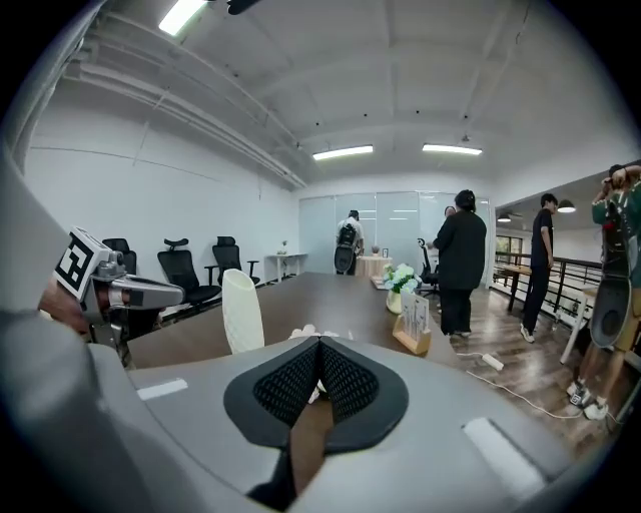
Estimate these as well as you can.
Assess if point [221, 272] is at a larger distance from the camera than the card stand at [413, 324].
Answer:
Yes.
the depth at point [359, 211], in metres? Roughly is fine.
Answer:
3.68 metres.
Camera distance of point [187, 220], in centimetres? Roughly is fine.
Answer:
177 centimetres.
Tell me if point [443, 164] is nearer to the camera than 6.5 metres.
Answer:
Yes.
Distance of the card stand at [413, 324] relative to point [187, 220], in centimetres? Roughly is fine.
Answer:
271 centimetres.
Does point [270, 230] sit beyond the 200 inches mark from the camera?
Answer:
No.
